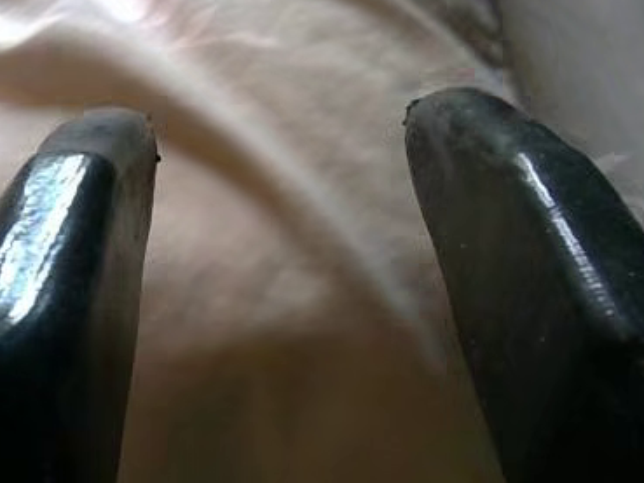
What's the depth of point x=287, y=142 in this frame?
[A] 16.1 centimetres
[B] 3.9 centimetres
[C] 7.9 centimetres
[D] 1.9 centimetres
[A] 16.1 centimetres
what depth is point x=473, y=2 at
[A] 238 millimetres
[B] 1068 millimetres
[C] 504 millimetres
[A] 238 millimetres
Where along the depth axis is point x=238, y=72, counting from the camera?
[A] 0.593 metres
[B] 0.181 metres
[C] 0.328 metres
[B] 0.181 metres
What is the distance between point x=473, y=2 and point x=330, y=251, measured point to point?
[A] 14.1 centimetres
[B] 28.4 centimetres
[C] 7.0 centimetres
[A] 14.1 centimetres
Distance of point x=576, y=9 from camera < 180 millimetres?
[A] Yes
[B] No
[B] No
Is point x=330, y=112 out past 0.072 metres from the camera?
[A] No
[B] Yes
[B] Yes
